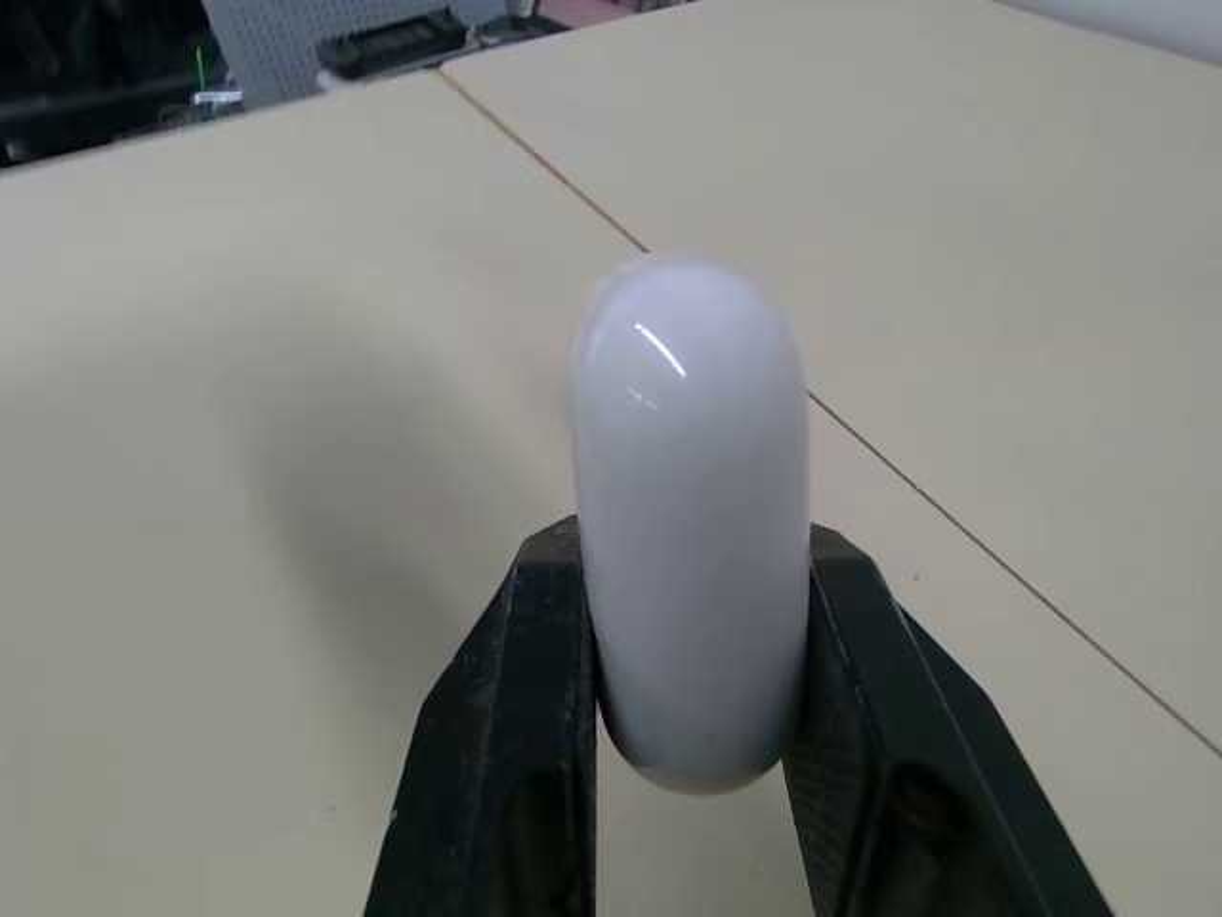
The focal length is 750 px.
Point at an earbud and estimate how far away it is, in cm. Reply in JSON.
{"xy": [690, 386], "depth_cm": 6.2}
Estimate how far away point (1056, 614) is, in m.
0.198
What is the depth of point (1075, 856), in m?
0.055
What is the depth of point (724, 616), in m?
0.064
